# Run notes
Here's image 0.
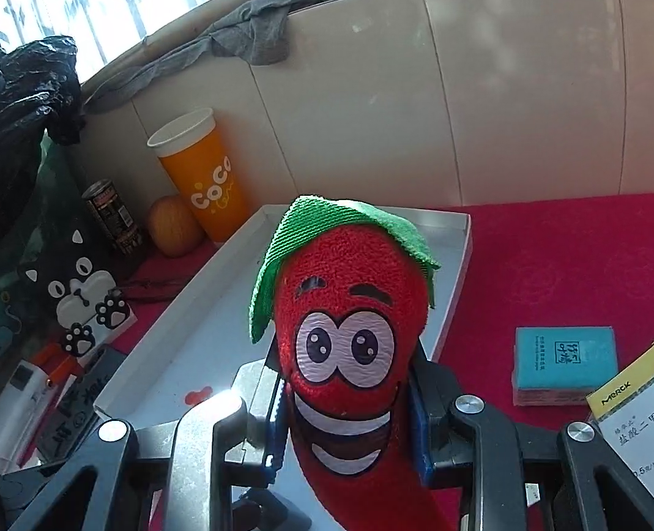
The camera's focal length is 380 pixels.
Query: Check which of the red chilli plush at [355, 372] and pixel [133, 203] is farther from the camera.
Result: pixel [133, 203]
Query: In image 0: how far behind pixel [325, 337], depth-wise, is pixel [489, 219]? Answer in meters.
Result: 0.292 meters
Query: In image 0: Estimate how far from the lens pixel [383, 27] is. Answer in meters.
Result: 0.306 meters
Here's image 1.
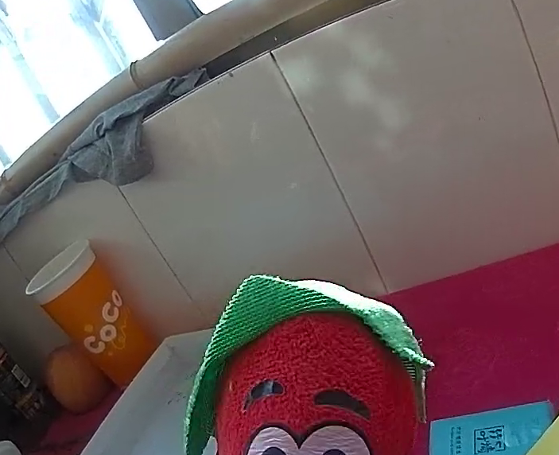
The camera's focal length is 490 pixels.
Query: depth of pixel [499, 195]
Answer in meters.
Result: 0.401 meters
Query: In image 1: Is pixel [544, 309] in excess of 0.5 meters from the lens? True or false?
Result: false
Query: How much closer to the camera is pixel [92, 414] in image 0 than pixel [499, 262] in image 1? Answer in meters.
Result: 0.109 meters
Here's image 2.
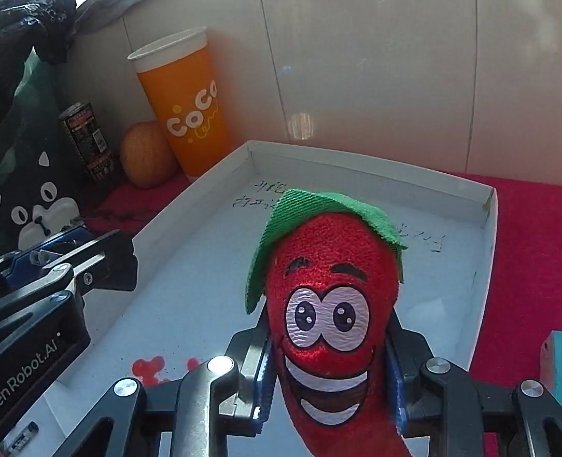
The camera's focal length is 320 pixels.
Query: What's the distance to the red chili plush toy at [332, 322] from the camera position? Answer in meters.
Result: 0.081 meters
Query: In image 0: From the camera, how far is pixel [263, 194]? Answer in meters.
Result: 0.484 meters
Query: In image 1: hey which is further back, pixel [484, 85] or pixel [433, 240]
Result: pixel [433, 240]
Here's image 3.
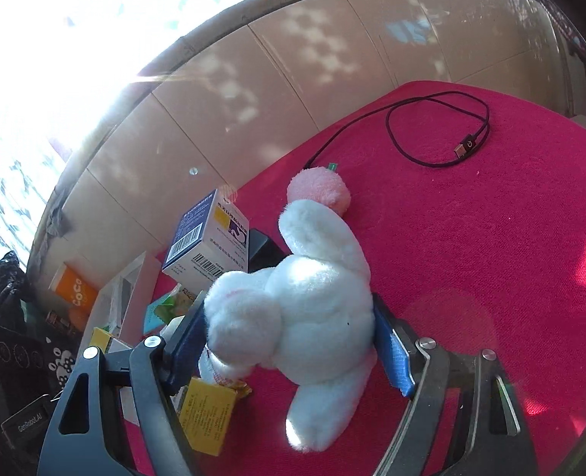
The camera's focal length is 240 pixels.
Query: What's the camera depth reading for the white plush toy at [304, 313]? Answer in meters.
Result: 0.091 meters
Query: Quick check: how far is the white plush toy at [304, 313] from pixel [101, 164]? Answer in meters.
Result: 0.464 meters
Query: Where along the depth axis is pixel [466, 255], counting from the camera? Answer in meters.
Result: 0.133 meters
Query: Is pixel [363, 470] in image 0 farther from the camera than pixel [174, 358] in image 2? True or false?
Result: false
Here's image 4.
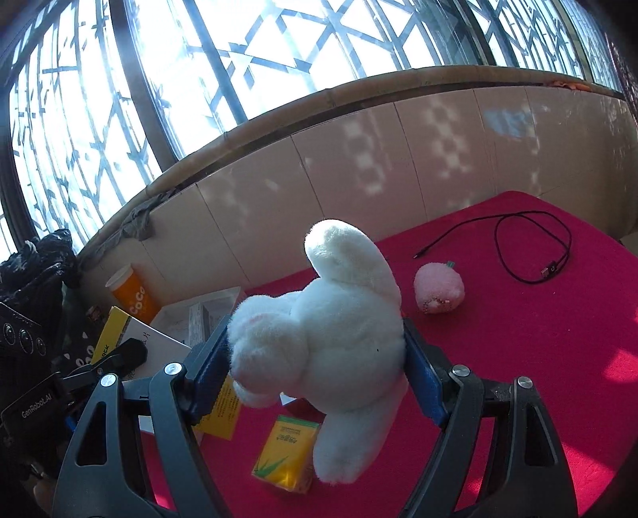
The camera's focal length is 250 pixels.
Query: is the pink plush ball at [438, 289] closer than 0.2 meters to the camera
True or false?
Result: false
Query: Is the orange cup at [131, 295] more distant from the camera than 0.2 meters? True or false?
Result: true
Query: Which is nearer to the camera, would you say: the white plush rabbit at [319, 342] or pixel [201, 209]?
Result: the white plush rabbit at [319, 342]
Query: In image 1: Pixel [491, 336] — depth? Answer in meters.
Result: 0.342 meters
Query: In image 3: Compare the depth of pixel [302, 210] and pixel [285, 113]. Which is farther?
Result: pixel [285, 113]
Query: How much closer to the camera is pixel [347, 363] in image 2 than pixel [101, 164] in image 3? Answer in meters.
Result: 0.241 meters
